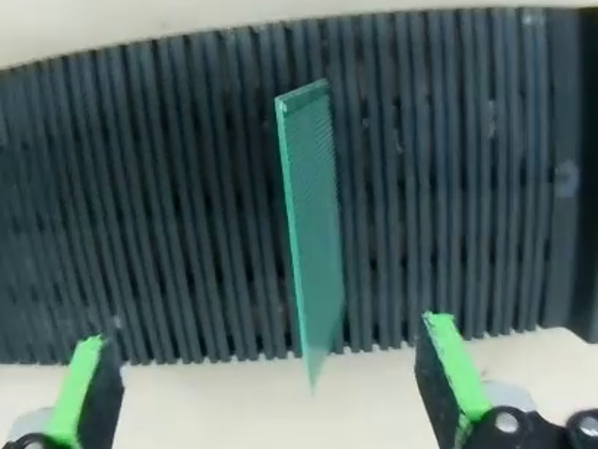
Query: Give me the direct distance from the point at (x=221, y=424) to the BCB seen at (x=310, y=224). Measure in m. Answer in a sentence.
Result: Taking depth into account, the point at (x=221, y=424) and the BCB seen at (x=310, y=224) are 0.18 meters apart.
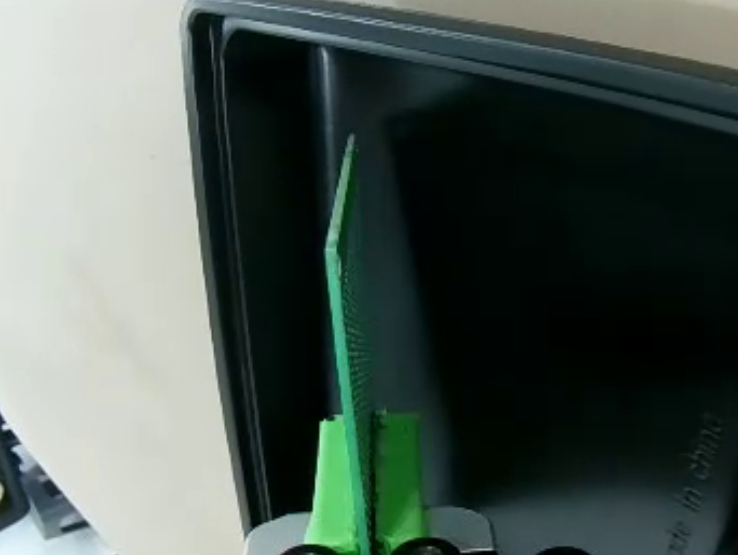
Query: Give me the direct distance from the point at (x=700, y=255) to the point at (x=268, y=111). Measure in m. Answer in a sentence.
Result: Taking depth into account, the point at (x=700, y=255) and the point at (x=268, y=111) are 0.10 meters apart.
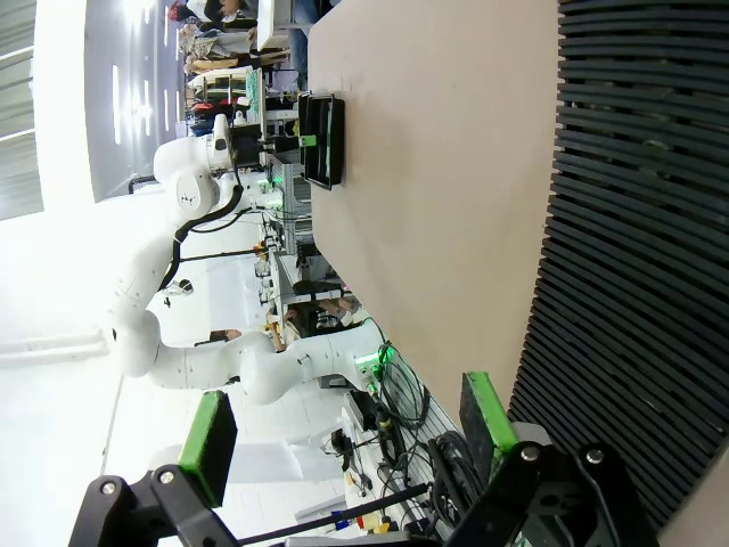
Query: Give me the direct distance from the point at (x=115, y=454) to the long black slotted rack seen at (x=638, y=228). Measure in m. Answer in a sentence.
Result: Taking depth into account, the point at (x=115, y=454) and the long black slotted rack seen at (x=638, y=228) are 3.86 meters apart.
